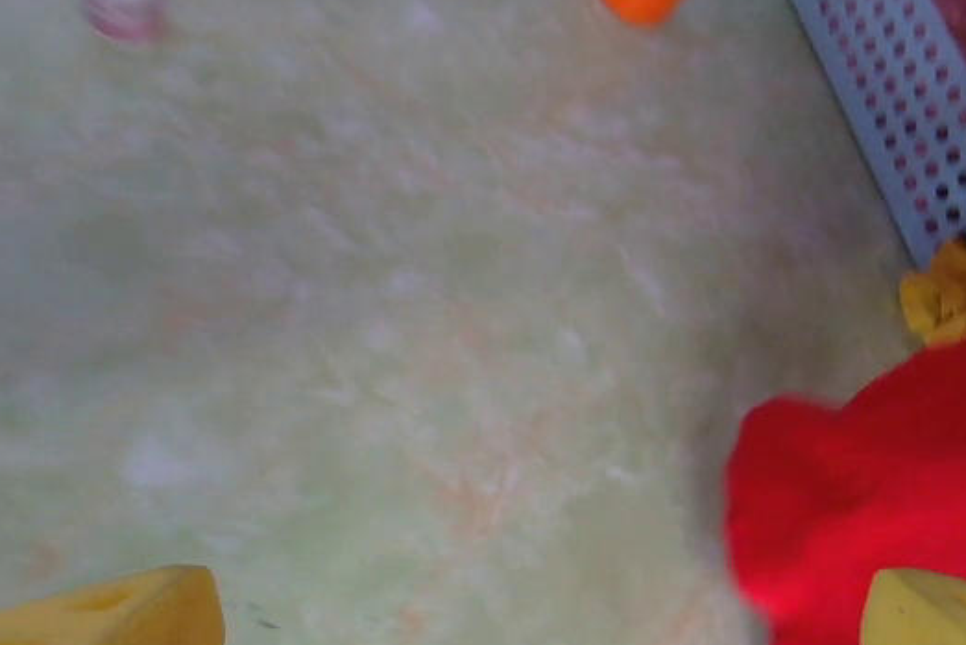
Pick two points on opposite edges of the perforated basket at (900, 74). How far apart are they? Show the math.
Actual size: about 7.9 cm
Edges: (837, 97), (954, 42)
Apparent size = sqrt((954 - 837)^2 + (97 - 42)^2) = 129 px
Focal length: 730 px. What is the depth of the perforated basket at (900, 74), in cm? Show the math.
Distance = focal length * actual size / apparent size = 730 * 7.9 / 129 = 44.7 cm
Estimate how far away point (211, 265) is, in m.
0.284
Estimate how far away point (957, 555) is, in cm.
24.1
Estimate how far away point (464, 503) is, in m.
0.289
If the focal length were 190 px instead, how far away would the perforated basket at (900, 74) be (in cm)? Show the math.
Distance = focal length * actual size / apparent size = 190 * 7.9 / 129 = 11.6 cm
